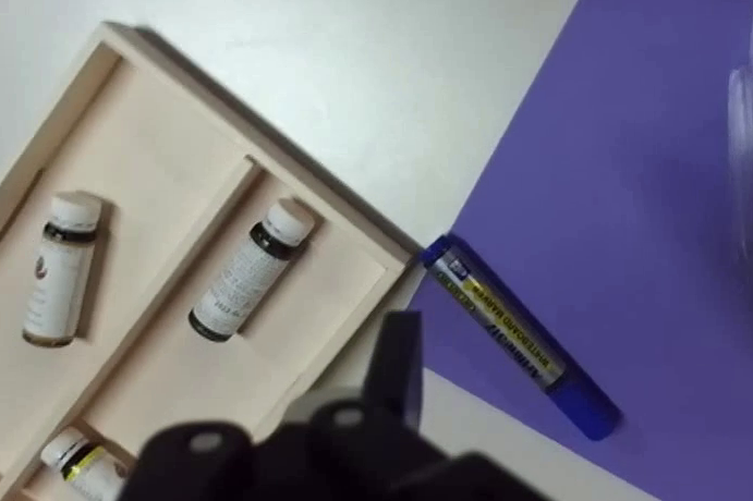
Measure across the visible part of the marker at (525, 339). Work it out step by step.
Real span: about 12.9 cm
Endpoints: (433, 242), (612, 430)
Apparent span = sqrt((612 - 433)^2 + (430 - 242)^2) = 260 px
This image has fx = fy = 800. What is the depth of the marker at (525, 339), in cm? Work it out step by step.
Distance = focal length * real span / apparent span = 800 * 12.9 / 260 = 39.7 cm
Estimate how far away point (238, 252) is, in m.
0.39
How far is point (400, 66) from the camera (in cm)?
38.4
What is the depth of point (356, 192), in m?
0.40
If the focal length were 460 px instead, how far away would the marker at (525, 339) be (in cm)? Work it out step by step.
Distance = focal length * real span / apparent span = 460 * 12.9 / 260 = 22.8 cm
